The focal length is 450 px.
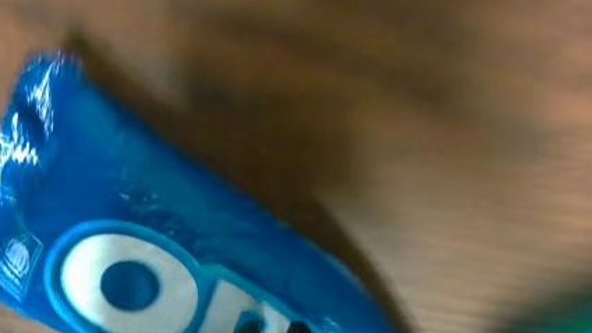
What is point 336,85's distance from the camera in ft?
0.404

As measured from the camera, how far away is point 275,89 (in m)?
0.122

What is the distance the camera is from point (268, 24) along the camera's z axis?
120 millimetres

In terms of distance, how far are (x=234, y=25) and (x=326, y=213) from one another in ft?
0.185

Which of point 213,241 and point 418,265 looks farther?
point 418,265

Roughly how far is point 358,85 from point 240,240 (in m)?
0.052

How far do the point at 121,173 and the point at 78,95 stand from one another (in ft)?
0.071

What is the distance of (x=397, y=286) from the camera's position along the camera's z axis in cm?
13.2

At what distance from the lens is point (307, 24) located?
0.120 meters

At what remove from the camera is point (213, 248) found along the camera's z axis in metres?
0.109

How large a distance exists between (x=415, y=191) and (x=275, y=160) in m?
0.040

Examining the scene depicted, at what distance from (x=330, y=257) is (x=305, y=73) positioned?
0.051m

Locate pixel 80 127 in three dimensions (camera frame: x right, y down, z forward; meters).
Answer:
(-0.051, -0.009, 0.104)

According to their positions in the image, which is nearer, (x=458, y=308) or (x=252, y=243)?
(x=252, y=243)

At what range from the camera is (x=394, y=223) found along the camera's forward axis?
0.129 metres

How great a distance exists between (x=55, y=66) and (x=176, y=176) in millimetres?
40

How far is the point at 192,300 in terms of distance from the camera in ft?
0.351

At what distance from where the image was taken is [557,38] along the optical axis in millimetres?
125

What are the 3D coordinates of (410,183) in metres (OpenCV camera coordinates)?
(0.031, 0.005, 0.128)

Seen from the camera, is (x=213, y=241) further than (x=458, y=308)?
No

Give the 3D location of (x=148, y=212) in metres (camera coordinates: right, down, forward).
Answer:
(-0.035, 0.011, 0.105)
